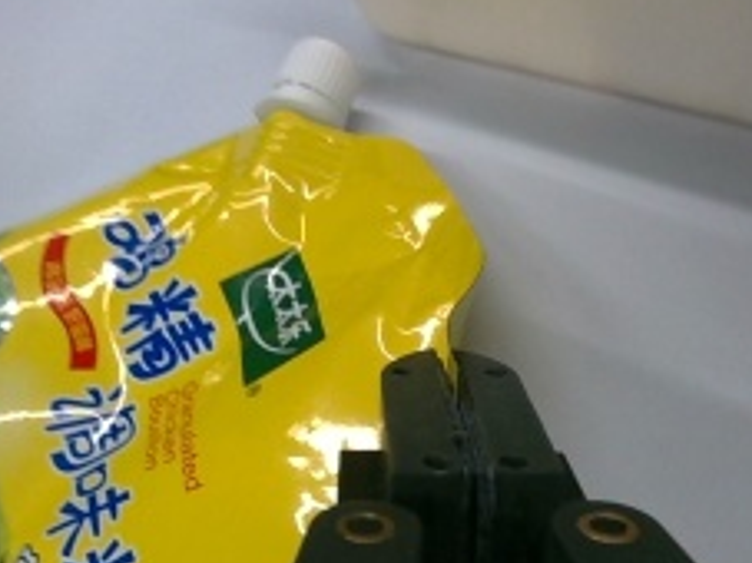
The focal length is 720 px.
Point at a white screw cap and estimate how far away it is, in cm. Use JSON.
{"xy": [319, 77], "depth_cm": 17.2}
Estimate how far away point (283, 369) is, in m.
0.144
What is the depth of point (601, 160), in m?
0.158
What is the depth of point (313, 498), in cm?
12.2
